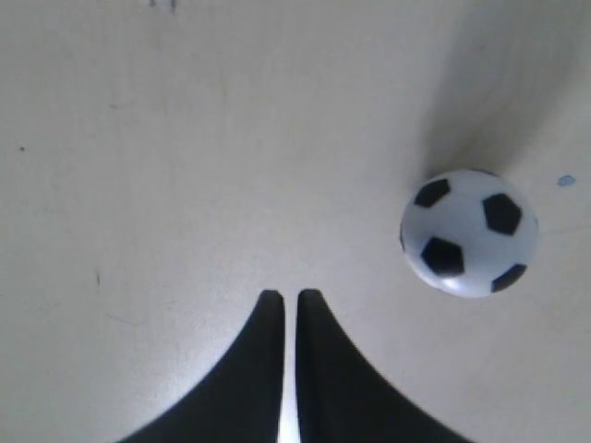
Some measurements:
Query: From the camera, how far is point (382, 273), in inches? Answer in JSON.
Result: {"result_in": 6.5}
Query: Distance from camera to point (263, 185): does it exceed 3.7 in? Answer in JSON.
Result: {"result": true}
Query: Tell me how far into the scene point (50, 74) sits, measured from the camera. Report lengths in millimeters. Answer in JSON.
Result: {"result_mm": 127}
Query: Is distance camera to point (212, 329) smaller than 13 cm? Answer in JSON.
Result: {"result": false}
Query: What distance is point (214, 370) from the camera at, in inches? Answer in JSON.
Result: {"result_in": 3.1}
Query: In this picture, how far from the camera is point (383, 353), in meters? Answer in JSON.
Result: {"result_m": 0.195}
